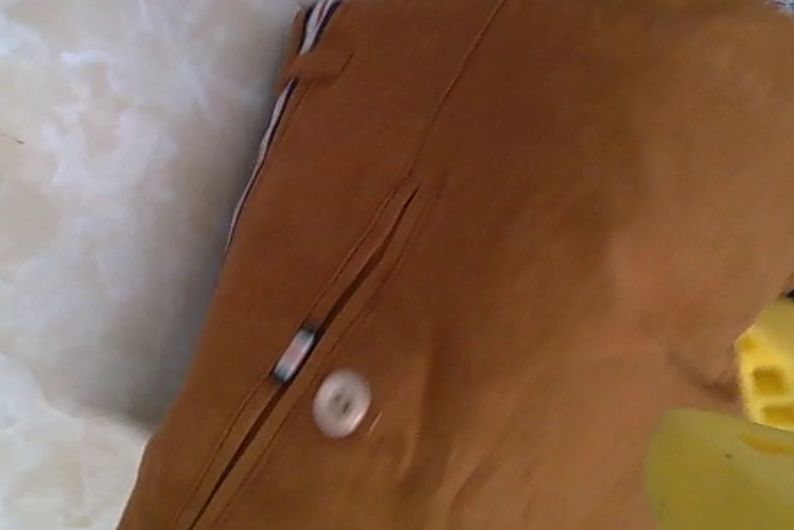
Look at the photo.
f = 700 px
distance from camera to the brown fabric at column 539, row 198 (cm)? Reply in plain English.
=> In this image, the depth of the brown fabric at column 539, row 198 is roughly 19 cm.
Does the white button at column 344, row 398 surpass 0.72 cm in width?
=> Yes.
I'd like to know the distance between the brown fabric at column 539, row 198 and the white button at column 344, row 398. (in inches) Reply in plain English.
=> A string stretched from the brown fabric at column 539, row 198 to the white button at column 344, row 398 would measure 3 in.
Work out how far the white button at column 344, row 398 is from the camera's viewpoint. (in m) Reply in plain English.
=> Relative to the camera, the white button at column 344, row 398 sits at a depth of 0.19 m.
